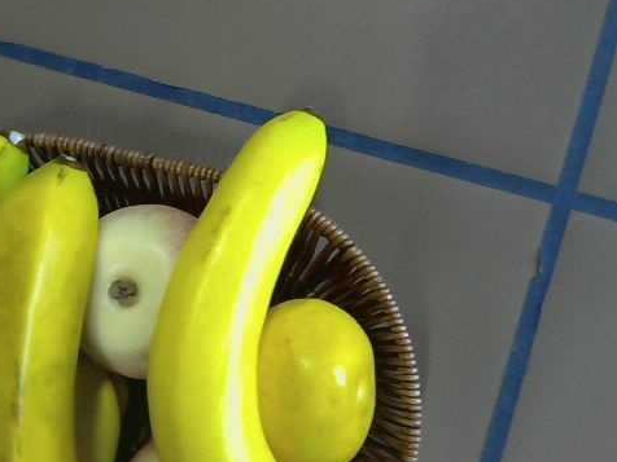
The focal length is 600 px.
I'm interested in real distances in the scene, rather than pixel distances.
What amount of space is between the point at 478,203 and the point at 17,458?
0.785 feet

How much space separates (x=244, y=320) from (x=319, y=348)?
0.037 metres

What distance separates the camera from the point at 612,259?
0.306 meters

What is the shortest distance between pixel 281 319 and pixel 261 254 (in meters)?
0.036

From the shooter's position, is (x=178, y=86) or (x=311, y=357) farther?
(x=178, y=86)

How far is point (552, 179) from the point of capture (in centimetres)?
31.2

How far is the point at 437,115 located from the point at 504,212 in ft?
0.210

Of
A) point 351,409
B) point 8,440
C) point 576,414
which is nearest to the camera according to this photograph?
point 8,440

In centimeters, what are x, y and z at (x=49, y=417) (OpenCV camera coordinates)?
(-9.7, 7.0, 23.1)

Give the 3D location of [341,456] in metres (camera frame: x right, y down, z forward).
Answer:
(0.014, 0.098, 0.261)

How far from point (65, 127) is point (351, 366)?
22.2cm

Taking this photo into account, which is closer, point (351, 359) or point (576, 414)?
point (351, 359)

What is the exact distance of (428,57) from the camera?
1.068ft

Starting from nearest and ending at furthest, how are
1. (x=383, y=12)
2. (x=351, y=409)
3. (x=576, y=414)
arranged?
1. (x=351, y=409)
2. (x=576, y=414)
3. (x=383, y=12)

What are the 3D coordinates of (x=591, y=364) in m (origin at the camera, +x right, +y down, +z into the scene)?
(0.147, 0.070, 0.305)

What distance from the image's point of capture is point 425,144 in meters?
0.323

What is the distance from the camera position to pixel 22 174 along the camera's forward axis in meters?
0.299

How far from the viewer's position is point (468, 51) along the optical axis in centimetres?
32.2

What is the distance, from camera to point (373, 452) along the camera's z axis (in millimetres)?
293

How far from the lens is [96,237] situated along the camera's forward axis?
0.262 m

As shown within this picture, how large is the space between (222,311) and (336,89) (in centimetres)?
15.7

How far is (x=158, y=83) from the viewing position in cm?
34.8
